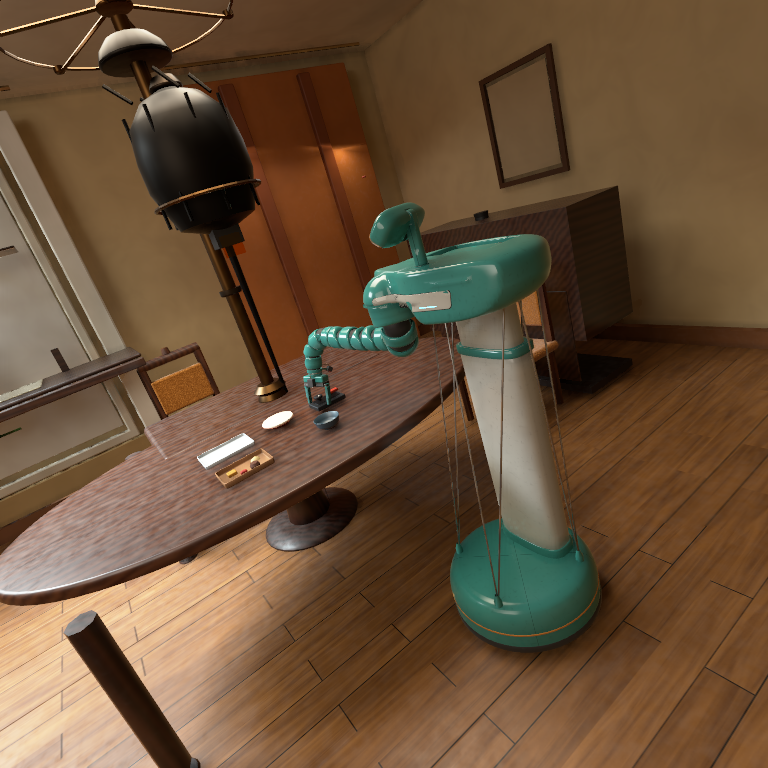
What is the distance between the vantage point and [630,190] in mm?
3428

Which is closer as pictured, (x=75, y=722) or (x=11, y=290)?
(x=75, y=722)

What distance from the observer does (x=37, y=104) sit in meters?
3.59

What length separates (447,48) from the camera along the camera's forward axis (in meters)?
4.13

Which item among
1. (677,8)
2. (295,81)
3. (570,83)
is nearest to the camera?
(677,8)

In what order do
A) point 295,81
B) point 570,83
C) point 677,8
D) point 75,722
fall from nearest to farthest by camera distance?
point 75,722 < point 677,8 < point 570,83 < point 295,81

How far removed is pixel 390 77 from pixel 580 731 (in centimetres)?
531.7

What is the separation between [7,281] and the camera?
3.55 m

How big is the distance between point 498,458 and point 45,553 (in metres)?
1.65

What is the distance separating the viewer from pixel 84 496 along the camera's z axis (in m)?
2.10

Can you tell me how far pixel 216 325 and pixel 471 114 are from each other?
9.721ft

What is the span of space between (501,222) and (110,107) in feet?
10.58

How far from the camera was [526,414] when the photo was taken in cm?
156.8

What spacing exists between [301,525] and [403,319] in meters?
1.64

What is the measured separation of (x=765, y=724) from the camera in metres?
1.29

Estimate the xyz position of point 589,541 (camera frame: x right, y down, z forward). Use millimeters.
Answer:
(875, 670, 2057)

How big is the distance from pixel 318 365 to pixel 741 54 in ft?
9.46

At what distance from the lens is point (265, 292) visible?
445.6cm

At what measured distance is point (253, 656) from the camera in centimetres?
201.7

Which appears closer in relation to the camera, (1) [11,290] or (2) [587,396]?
(2) [587,396]

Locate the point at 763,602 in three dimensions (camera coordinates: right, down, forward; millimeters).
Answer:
(1254, 722, 1597)

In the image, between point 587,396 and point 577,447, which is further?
point 587,396

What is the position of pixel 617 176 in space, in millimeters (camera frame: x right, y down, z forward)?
(1671, -1485, 3458)
